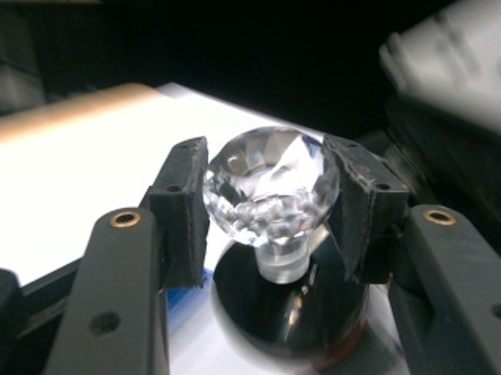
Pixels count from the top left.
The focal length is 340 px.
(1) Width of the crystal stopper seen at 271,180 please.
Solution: Best guess: 0.032 meters.
